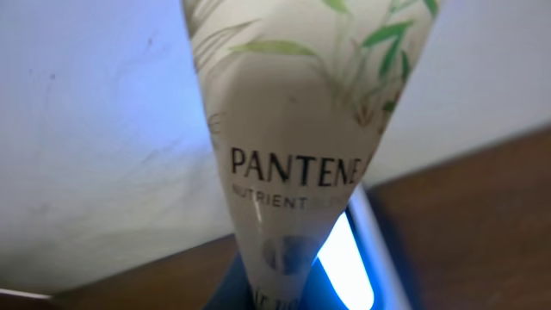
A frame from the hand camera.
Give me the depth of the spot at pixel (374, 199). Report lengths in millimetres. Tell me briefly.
From where the picture was taken, the spot at pixel (374, 199) is about 238 millimetres away.

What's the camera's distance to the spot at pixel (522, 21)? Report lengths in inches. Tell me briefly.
In camera coordinates, the spot at pixel (522, 21) has a depth of 5.5 inches.

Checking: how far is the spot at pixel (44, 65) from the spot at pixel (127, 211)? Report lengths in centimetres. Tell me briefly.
From the spot at pixel (44, 65) to the spot at pixel (127, 211) it is 18.6 centimetres.

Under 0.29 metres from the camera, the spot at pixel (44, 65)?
Yes

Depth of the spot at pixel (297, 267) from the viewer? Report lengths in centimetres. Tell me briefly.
In camera coordinates, the spot at pixel (297, 267) has a depth of 6.0 centimetres.

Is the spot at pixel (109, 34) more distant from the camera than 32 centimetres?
No

